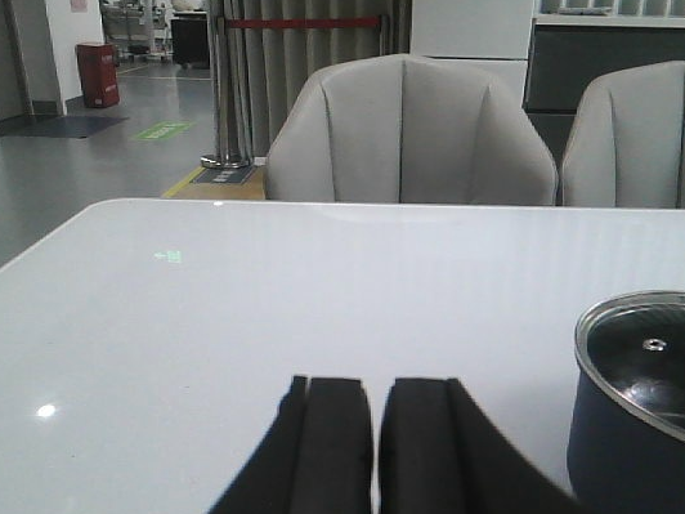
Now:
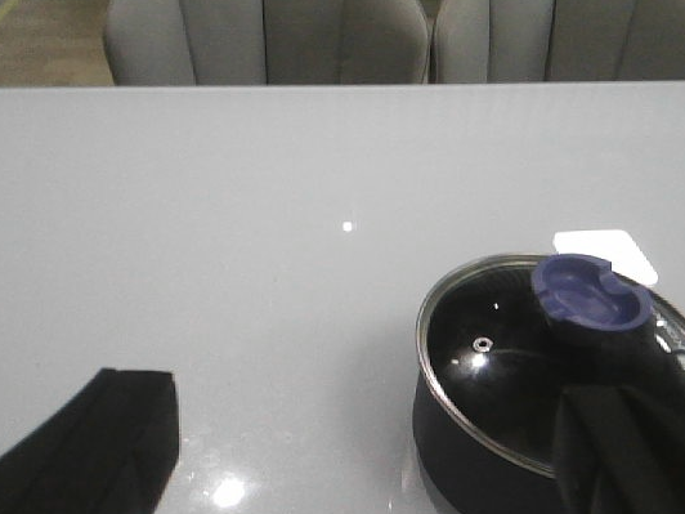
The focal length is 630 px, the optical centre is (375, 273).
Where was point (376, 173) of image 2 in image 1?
[510, 265]
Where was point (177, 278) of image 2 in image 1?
[317, 333]
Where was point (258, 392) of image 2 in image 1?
hidden
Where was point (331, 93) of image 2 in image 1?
[464, 209]
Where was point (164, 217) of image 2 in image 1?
[307, 287]
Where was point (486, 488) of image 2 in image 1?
[665, 507]
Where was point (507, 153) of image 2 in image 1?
[647, 257]
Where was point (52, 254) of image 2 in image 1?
[206, 308]
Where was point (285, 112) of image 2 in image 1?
[420, 220]
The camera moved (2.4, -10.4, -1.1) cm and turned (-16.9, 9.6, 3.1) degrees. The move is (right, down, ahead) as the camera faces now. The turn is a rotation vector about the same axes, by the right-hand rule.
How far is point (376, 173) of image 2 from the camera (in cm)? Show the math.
Match in image 1: (510, 265)
Lens distortion: small
With the camera's turn undone = (510, 265) rotated by (16.9, -9.6, -3.1) degrees = (400, 70)
Shift in y = 70 - 173 = -103 px
Pixels from centre = 70 - 273 = -203 px
Depth = (focal length * move down - pixels from centre * move ahead) / shift = (630 * (-10.4) - (-203) * (-1.1)) / (-103) = (-6552 - 223.3) / (-103) = -6775.3 / (-103) = 65.8 cm
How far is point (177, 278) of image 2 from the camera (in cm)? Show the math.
Match in image 1: (317, 333)
Lens distortion: small
With the camera's turn undone = (317, 333) rotated by (16.9, -9.6, -3.1) degrees = (204, 150)
Shift in y = 150 - 278 = -128 px
Pixels from centre = 150 - 273 = -123 px
Depth = (focal length * move down - pixels from centre * move ahead) / shift = (630 * (-10.4) - (-123) * (-1.1)) / (-128) = (-6552 - 135.3) / (-128) = -6687.3 / (-128) = 52.2 cm
